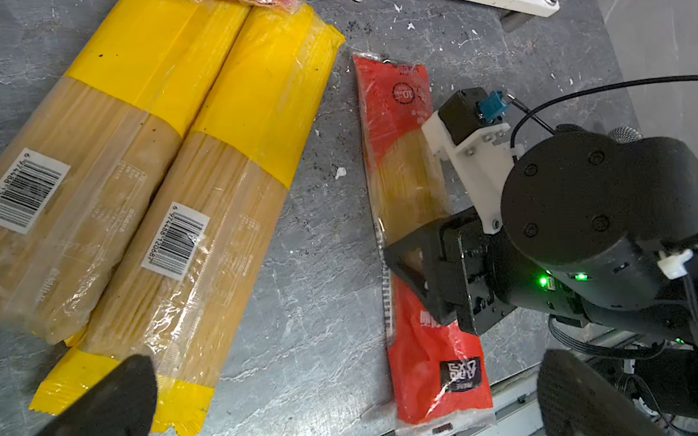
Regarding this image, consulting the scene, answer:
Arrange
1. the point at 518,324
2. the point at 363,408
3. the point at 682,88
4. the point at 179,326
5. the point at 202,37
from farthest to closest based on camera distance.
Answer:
the point at 682,88 > the point at 518,324 > the point at 363,408 > the point at 202,37 > the point at 179,326

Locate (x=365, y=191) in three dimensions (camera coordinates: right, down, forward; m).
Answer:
(0.014, -0.024, 0.351)

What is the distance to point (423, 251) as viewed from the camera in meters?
0.283

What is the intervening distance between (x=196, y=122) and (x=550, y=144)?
213 millimetres

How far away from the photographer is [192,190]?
246mm

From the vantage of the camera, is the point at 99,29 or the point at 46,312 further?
the point at 99,29

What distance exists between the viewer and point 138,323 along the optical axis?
22.5cm

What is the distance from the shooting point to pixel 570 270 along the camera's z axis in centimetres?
16.4

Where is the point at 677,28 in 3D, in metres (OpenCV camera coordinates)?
(0.576, -0.312, 0.655)

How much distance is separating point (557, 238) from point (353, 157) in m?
0.211

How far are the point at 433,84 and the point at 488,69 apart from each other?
0.348ft

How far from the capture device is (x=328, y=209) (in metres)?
0.329

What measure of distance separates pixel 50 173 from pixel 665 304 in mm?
314

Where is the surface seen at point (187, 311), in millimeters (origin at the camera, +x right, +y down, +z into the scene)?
(-94, 49, 240)

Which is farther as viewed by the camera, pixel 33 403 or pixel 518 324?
pixel 518 324

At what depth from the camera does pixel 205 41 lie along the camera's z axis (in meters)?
0.266

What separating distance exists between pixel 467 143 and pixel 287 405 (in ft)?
0.674

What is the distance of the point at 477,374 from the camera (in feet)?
1.082

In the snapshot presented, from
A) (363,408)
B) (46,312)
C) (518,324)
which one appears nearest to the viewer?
(46,312)

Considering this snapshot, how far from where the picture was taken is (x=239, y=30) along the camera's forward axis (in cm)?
28.5

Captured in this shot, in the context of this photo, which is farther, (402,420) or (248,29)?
(402,420)

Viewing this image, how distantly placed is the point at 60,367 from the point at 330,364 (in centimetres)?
16.6

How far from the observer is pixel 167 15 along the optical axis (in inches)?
10.09
